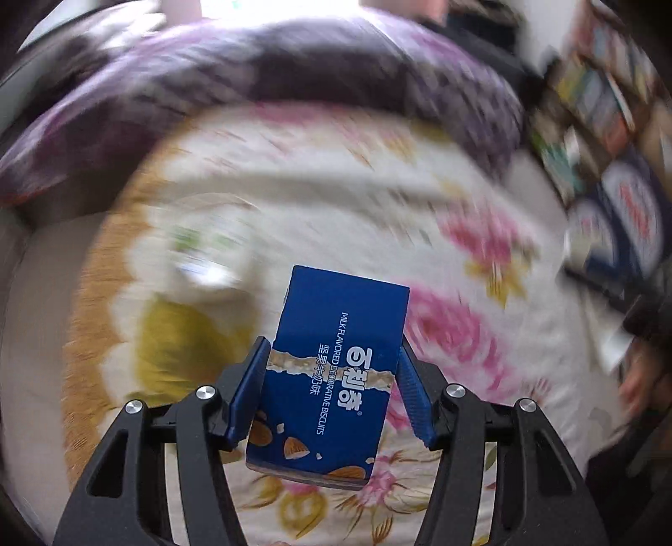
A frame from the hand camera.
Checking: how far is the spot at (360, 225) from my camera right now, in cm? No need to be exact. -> about 25 centimetres
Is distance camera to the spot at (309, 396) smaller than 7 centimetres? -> no
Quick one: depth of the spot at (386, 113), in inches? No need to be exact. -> about 15 inches
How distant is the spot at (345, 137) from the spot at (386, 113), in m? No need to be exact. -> about 0.14 metres
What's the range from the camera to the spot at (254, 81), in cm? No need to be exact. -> about 32 centimetres
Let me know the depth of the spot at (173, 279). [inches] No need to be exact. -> about 8 inches
